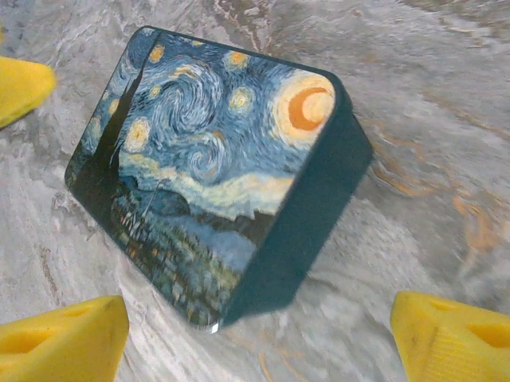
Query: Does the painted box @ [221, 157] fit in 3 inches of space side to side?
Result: nope
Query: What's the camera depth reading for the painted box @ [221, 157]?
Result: Around 5.9 inches.
